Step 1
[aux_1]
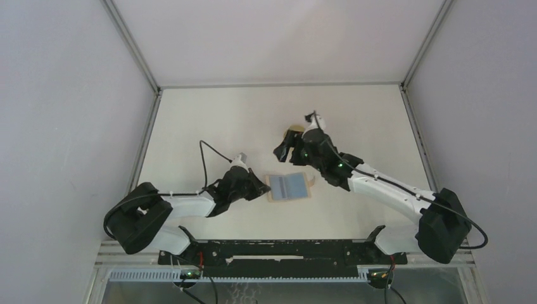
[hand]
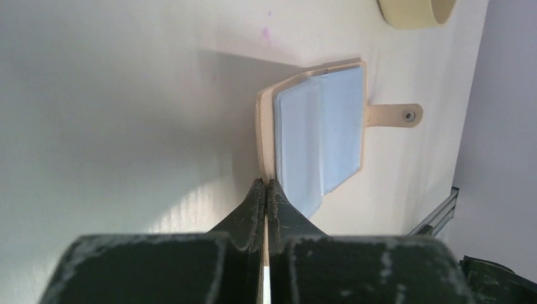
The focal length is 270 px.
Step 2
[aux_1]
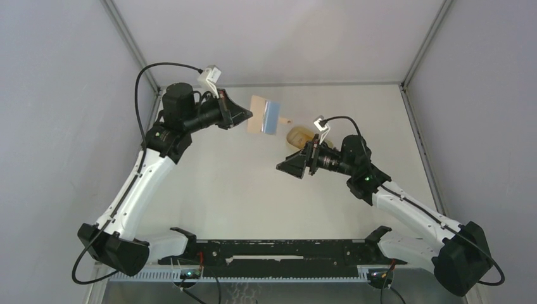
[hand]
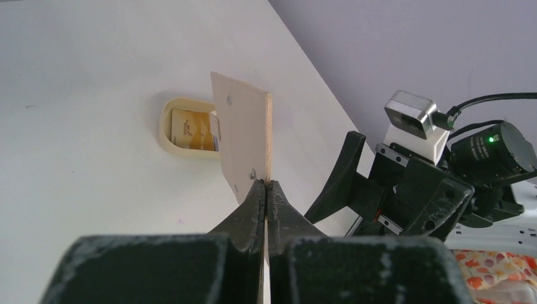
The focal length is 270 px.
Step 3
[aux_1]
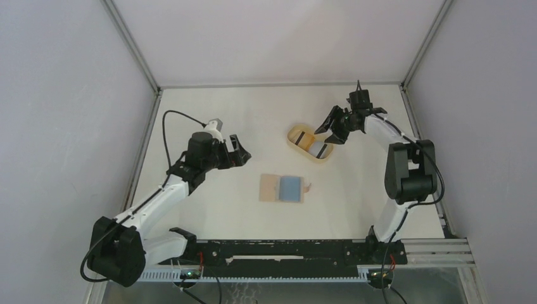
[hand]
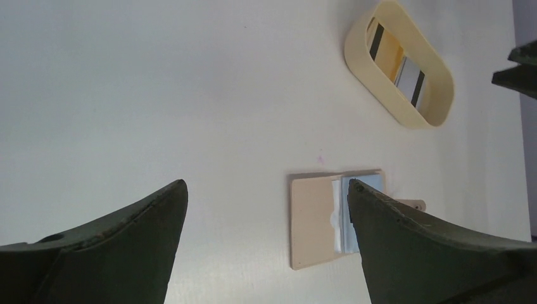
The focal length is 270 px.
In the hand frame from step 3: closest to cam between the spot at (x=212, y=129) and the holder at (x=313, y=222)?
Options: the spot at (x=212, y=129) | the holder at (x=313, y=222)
the spot at (x=212, y=129)
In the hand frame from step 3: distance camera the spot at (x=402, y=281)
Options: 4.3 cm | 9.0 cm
9.0 cm
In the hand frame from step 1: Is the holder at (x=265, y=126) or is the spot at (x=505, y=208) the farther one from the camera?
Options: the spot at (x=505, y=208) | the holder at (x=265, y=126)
the spot at (x=505, y=208)
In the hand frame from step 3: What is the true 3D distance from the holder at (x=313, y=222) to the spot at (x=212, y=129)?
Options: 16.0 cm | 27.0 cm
16.0 cm
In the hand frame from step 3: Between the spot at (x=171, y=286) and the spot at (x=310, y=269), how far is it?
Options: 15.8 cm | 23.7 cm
15.8 cm
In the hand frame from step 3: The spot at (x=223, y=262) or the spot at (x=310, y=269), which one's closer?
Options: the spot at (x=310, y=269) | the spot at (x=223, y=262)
the spot at (x=223, y=262)
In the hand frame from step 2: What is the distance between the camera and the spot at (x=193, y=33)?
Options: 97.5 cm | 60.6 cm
60.6 cm
